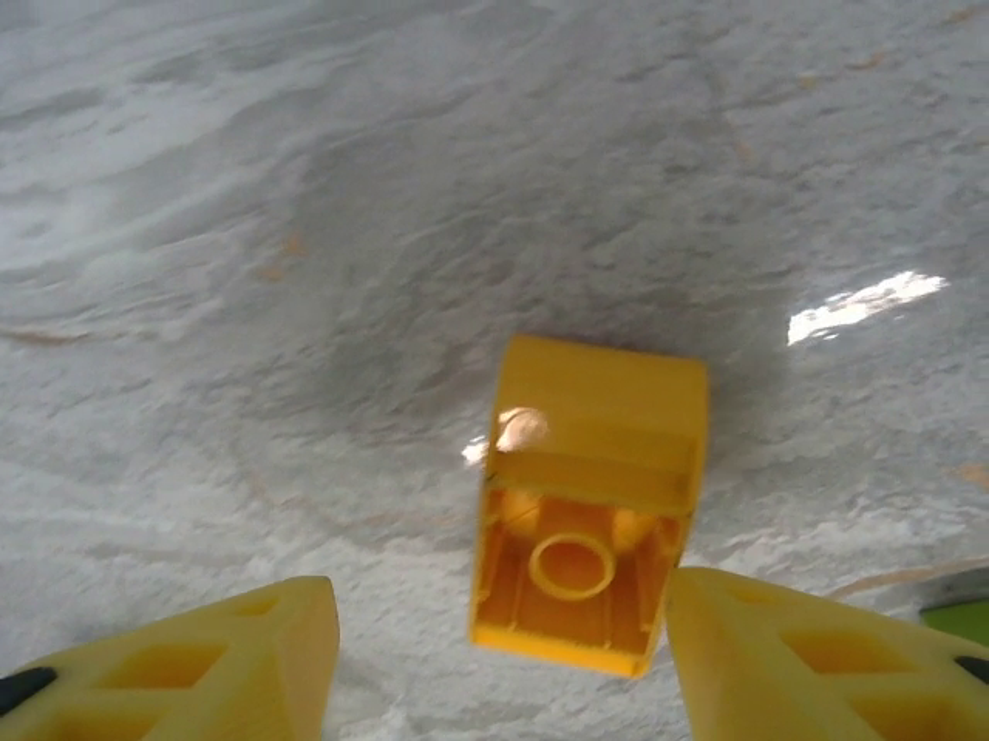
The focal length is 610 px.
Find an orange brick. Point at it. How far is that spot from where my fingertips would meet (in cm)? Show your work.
Where the fingertips would meet: at (503, 599), depth ≈ 9.3 cm
Orange brick: at (587, 494), depth ≈ 8.9 cm
Ahead = object depth − fingertip depth = 8.9 − 9.3 = -0.4 cm
Right of the fingertips ≈ 1.2 cm
Down from the fingertips ≈ -1.7 cm
Distance = √(ahead² + right² + down²) = √((-0.4)² + 1.2² + (-1.7)²) = 2.1 cm
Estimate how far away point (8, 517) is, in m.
0.15
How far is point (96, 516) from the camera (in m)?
0.14
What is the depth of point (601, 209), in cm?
9.4
